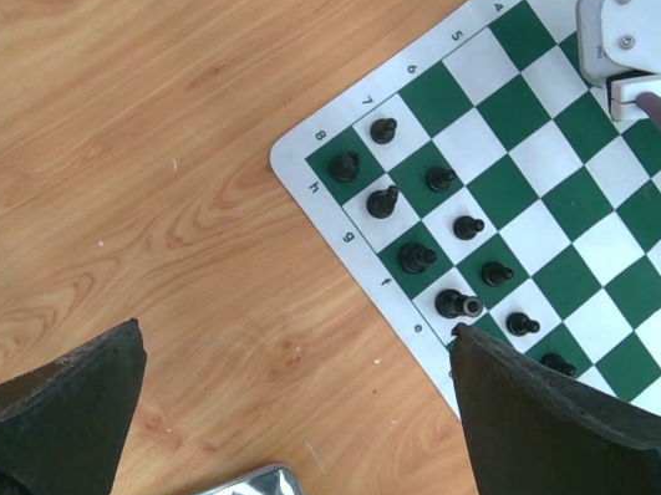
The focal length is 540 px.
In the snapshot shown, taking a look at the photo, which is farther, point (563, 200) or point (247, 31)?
point (563, 200)

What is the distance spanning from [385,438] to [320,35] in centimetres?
25.8

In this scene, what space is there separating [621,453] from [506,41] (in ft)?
1.12

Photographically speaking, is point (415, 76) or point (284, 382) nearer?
point (284, 382)

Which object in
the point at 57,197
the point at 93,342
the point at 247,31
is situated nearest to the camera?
the point at 93,342

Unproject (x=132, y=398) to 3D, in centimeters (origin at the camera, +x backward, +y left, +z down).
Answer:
(-13.6, 5.2, 3.9)

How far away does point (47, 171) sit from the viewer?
1.024 feet

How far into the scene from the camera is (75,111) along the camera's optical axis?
317 millimetres

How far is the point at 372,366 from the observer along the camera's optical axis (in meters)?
0.34

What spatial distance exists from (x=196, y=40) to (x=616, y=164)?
0.943 feet

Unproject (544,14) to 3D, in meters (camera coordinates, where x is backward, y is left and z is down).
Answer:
(-0.371, -0.141, -0.155)

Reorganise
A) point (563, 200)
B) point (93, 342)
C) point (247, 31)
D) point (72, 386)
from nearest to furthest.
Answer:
point (72, 386) → point (93, 342) → point (247, 31) → point (563, 200)

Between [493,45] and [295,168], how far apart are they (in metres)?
0.15

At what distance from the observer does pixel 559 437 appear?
9.0cm

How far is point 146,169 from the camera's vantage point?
0.32 m

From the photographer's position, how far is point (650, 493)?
6.7 centimetres

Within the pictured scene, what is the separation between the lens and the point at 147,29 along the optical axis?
0.33 meters

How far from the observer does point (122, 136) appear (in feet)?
1.05

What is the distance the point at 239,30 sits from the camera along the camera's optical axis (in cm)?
33.6

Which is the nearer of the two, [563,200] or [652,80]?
[652,80]

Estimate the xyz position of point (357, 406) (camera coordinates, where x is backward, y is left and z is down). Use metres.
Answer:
(-0.336, -0.017, 0.100)

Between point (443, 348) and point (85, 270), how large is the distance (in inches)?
8.94

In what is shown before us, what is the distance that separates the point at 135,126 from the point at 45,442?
0.879 ft
